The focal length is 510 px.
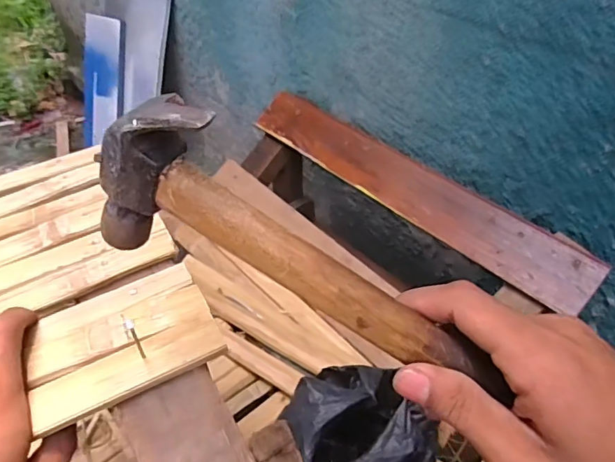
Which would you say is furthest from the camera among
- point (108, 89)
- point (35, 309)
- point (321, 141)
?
point (108, 89)

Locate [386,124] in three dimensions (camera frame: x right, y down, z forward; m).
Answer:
(0.139, -0.185, 0.893)

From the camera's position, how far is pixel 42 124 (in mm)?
2037

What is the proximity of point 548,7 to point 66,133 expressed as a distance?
1.77 m

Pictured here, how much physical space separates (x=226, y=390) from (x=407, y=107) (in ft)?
1.71

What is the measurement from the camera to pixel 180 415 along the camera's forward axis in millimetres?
300

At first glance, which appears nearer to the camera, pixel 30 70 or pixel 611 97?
pixel 611 97

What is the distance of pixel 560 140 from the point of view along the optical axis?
658 millimetres

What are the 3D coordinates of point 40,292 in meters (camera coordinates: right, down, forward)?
(-0.183, 0.042, 0.359)

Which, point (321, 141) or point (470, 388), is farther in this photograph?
point (321, 141)

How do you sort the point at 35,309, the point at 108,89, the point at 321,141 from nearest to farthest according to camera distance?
the point at 35,309
the point at 321,141
the point at 108,89

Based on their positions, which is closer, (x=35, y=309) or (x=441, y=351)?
(x=441, y=351)

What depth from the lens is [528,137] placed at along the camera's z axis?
27.15 inches

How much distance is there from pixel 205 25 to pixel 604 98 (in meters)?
0.90

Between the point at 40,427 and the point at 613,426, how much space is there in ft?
0.92

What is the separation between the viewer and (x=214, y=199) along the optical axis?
217 millimetres

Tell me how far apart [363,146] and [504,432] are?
2.226 feet

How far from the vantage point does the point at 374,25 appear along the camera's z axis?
0.81 meters

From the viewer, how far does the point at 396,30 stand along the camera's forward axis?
2.551ft

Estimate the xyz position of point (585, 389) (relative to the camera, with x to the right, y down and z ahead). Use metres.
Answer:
(0.100, 0.057, 0.181)

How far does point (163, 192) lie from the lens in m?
0.22

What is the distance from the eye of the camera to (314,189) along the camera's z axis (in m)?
1.16

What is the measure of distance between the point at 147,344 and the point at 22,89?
7.016 feet
